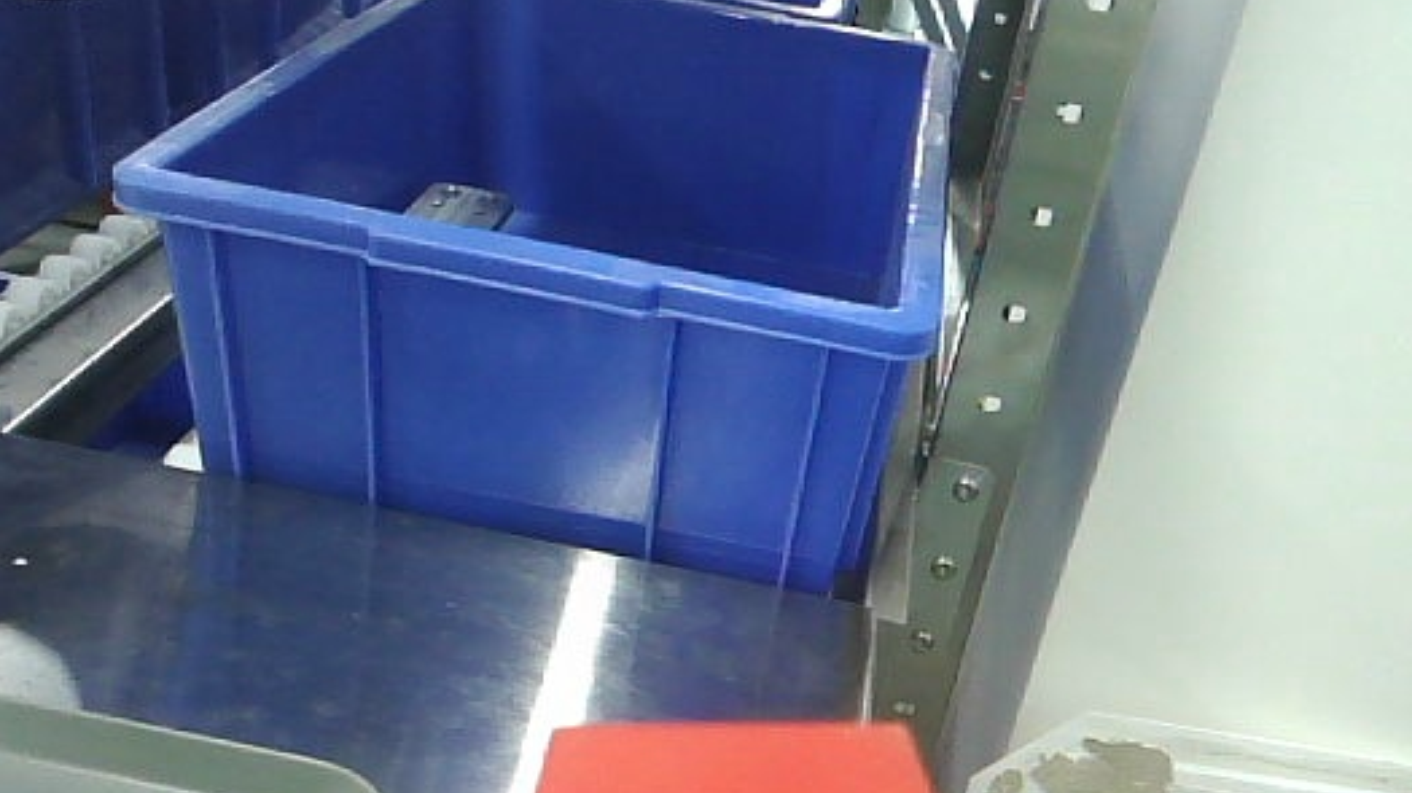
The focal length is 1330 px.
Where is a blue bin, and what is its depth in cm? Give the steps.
Location: (657, 366)
Edge pixels: (118, 171), (937, 330)
Size in the image = sqrt((937 - 118)^2 + (330 - 171)^2) = 834 px
Actual size ≈ 34.4 cm
Depth = focal length * actual size / size in the image = 1330 * 34.4 / 834 = 54.9 cm
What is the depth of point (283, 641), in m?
0.515
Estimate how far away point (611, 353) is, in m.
0.573
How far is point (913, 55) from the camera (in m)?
0.894
